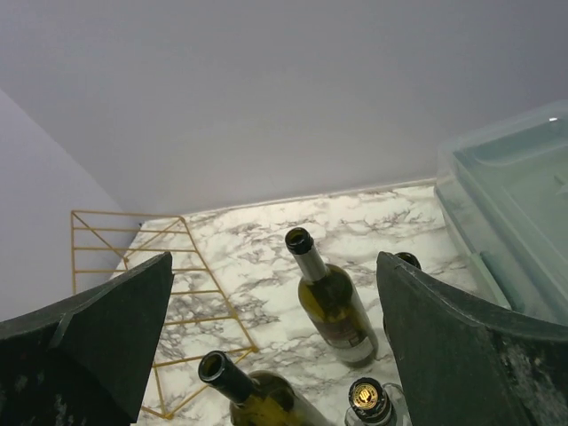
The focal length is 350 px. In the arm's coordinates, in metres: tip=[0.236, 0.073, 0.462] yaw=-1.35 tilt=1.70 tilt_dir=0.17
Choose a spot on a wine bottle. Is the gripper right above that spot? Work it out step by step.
Wine bottle: at (328, 296)
Spot straight below the gripper: (363, 402)
Offset right in the picture ≈ -0.035 m
Offset up in the picture ≈ 0.151 m
Picture right, in the arm's axes = (cos(yaw), sin(yaw)) = (cos(-1.35), sin(-1.35)) = (0.219, -0.976)
Picture up, in the arm's axes = (-sin(yaw), cos(yaw)) = (0.976, 0.219)
Move = offset right * picture right + offset up * picture up = -0.035 * (0.219, -0.976) + 0.151 * (0.976, 0.219) = (0.140, 0.067) m
New position = tip + move = (0.236, 0.073) + (0.140, 0.067) = (0.376, 0.140) m
Length of the move = sqrt(0.140^2 + 0.067^2) = 0.155 m
Lined up (within 0.02 m)? 0.155 >= 0.02, so no
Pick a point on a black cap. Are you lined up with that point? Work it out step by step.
Black cap: at (298, 240)
Spot straight below the gripper: (363, 402)
Offset right in the picture ≈ -0.041 m
Offset up in the picture ≈ 0.171 m
Picture right, in the arm's axes = (cos(yaw), sin(yaw)) = (cos(-1.35), sin(-1.35)) = (0.219, -0.976)
Picture up, in the arm's axes = (-sin(yaw), cos(yaw)) = (0.976, 0.219)
Move = offset right * picture right + offset up * picture up = -0.041 * (0.219, -0.976) + 0.171 * (0.976, 0.219) = (0.158, 0.077) m
New position = tip + move = (0.236, 0.073) + (0.158, 0.077) = (0.394, 0.150) m
Length of the move = sqrt(0.158^2 + 0.077^2) = 0.176 m
Lined up (within 0.02 m)? 0.176 >= 0.02, so no
